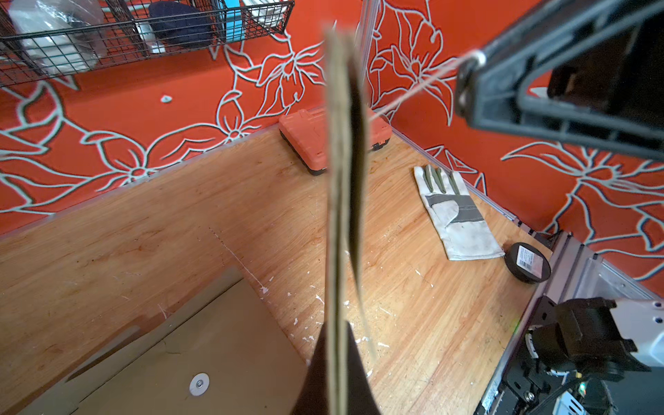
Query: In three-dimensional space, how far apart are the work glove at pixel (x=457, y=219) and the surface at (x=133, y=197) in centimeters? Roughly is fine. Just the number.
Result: 72
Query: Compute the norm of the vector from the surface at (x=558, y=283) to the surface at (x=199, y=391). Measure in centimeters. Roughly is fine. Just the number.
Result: 69
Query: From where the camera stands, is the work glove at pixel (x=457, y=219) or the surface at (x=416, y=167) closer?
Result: work glove at pixel (x=457, y=219)
